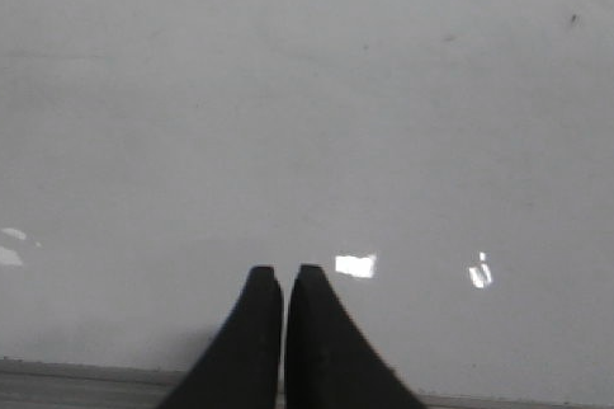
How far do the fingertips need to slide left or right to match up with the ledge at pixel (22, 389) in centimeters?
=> left 6.5 cm
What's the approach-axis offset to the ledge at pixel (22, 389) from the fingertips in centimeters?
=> 2.7 cm
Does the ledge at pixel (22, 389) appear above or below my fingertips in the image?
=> below
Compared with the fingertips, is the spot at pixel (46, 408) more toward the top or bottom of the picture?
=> bottom
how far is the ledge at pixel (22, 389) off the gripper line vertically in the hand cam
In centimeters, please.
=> down 4.2 cm
